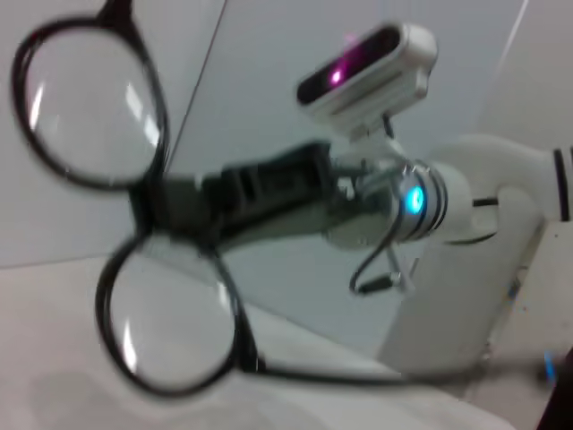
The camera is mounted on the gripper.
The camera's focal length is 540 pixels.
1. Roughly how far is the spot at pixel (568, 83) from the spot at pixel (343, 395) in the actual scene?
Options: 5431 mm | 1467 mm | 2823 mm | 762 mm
1467 mm
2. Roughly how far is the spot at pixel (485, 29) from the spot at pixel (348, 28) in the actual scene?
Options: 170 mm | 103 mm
170 mm
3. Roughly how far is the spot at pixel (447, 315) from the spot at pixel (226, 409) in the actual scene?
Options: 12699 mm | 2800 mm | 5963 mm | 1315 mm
1315 mm
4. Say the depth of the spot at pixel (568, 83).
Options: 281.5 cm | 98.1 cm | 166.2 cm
166.2 cm
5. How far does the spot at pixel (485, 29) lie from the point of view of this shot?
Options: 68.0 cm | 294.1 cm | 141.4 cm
68.0 cm
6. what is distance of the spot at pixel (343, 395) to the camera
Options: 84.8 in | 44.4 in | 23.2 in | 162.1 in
23.2 in
